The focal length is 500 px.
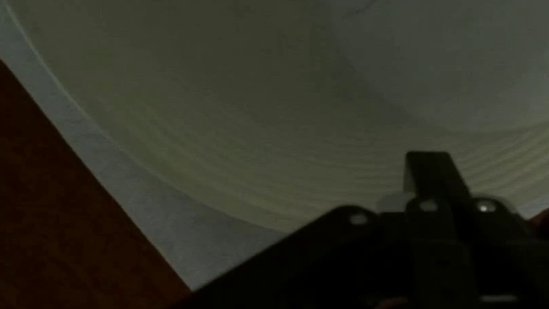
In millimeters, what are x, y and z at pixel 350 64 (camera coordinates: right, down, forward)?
(27, -32, 175)

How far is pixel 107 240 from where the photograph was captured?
20.8 centimetres

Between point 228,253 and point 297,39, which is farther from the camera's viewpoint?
point 228,253

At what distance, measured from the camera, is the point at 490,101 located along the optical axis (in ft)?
0.581

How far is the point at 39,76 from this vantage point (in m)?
0.182

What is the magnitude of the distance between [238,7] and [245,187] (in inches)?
2.49

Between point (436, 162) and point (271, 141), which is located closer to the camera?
point (436, 162)

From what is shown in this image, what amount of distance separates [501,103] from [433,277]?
0.110 m

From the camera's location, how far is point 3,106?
0.613ft

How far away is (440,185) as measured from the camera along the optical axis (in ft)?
0.455

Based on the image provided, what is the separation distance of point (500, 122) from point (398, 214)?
77 millimetres

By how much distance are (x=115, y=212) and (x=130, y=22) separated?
0.076 metres

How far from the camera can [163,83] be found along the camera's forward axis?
0.174m

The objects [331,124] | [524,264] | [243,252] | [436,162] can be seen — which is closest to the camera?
[524,264]

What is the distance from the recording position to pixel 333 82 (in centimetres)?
17.7

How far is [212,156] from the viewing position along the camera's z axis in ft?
0.597

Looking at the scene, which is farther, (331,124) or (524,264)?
(331,124)

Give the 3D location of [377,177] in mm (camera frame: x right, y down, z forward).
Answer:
(39, 9, 186)

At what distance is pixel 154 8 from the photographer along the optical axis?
0.542 ft

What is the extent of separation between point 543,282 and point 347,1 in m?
0.111

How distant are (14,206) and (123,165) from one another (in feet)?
0.149

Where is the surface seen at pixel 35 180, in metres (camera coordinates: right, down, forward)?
(-0.088, 0.009, 0.198)

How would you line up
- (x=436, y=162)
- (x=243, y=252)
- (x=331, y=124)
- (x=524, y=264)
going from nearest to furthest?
(x=524, y=264)
(x=436, y=162)
(x=331, y=124)
(x=243, y=252)
